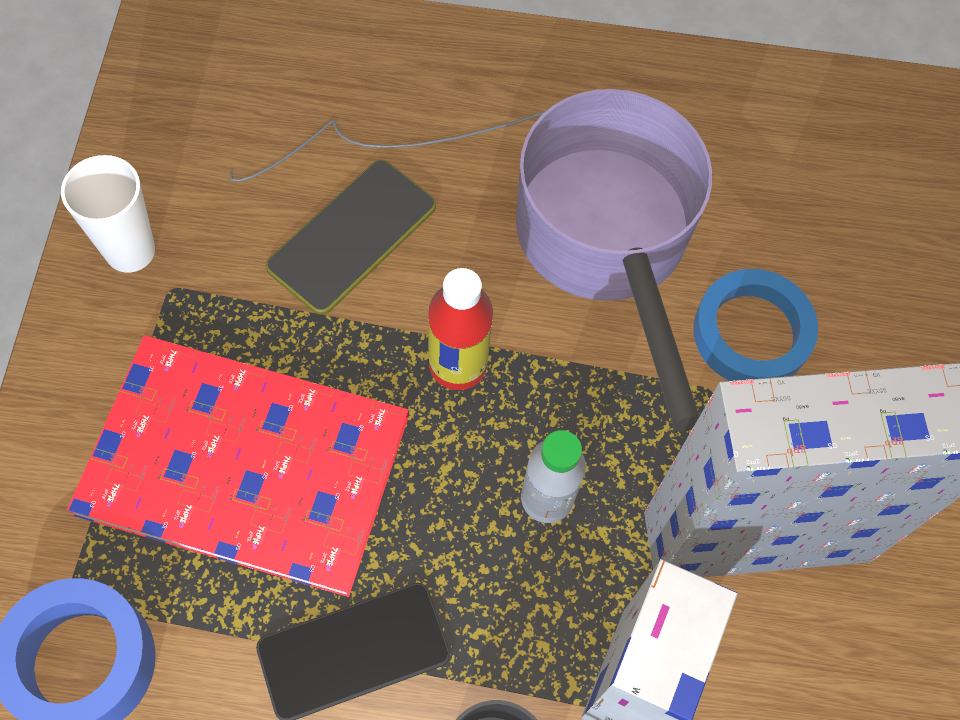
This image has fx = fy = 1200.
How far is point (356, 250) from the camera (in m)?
1.112
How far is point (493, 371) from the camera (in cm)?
107.7
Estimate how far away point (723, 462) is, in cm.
76.6
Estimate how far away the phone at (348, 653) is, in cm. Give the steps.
Actual span ~ 14.6 cm
Edge pixels: (266, 682), (439, 621)
Apparent span = sqrt((439 - 266)**2 + (682 - 621)**2) = 183 px
Distance = focal length * actual span / apparent span = 1200 * 14.6 / 183 = 95.7 cm
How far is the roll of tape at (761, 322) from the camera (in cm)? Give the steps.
Actual span ~ 11.2 cm
Edge pixels: (693, 328), (816, 319)
Apparent span = sqrt((816 - 693)**2 + (328 - 319)**2) = 123 px
Distance = focal length * actual span / apparent span = 1200 * 11.2 / 123 = 109.3 cm
